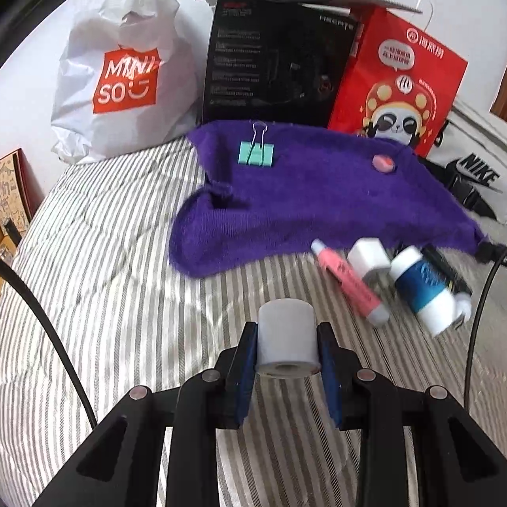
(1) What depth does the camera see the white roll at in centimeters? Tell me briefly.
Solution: Depth: 9.7 centimeters.
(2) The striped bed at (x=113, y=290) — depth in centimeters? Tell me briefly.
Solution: Looks like 15.2 centimeters.
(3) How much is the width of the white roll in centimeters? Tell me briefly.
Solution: About 2.6 centimeters across.
